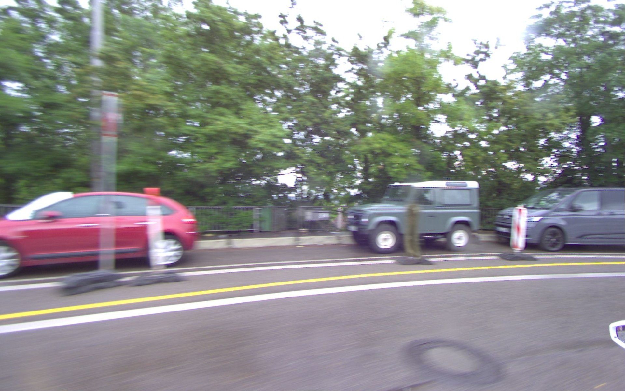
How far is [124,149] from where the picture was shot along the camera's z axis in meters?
10.4

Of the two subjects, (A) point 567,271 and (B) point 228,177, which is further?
(B) point 228,177

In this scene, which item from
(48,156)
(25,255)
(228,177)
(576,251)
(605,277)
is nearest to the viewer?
(25,255)

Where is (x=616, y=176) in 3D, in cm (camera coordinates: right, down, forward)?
(1322, -91, 1408)

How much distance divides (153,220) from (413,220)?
5.46 m

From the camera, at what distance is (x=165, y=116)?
9.55 meters

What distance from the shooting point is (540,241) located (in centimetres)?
952

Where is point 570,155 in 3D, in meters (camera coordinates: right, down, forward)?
(13.31, -2.09, 16.69)

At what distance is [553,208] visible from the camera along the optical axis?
9491 mm

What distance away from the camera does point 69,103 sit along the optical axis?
967 centimetres

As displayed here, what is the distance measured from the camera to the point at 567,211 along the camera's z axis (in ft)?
31.6

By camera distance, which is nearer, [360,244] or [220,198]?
[360,244]

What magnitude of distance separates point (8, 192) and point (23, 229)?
27.8ft

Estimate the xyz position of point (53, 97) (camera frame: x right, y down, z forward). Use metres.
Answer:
(-7.85, -2.90, 9.61)

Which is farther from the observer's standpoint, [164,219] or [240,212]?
[240,212]

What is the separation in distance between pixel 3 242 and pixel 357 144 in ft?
35.2

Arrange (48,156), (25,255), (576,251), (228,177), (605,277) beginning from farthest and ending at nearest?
(228,177) > (48,156) > (576,251) > (605,277) > (25,255)

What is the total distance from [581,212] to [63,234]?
13.0 metres

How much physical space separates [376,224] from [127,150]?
8.34m

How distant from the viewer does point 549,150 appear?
1569 cm

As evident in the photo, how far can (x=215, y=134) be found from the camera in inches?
397

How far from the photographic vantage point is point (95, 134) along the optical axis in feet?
31.3

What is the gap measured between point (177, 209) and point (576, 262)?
927 centimetres
